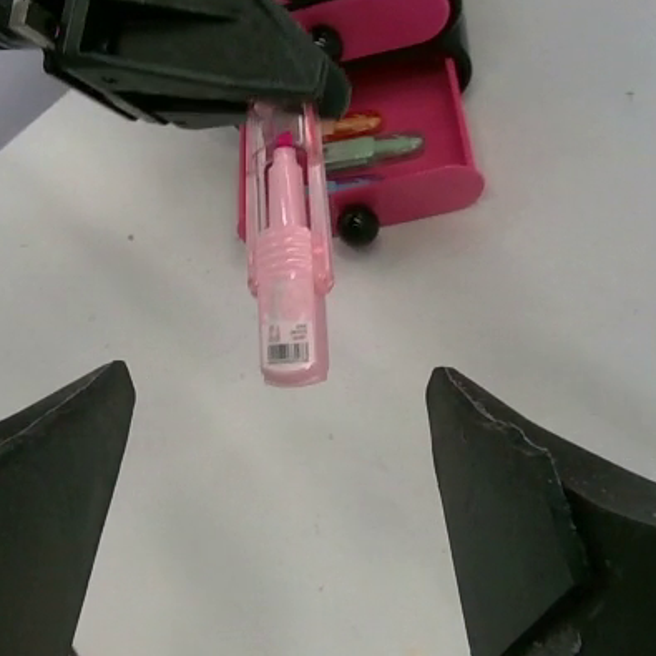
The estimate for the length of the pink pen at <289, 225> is 0.09 m.
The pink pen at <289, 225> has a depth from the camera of 0.20 m.
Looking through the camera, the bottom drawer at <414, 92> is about 0.52 m away.
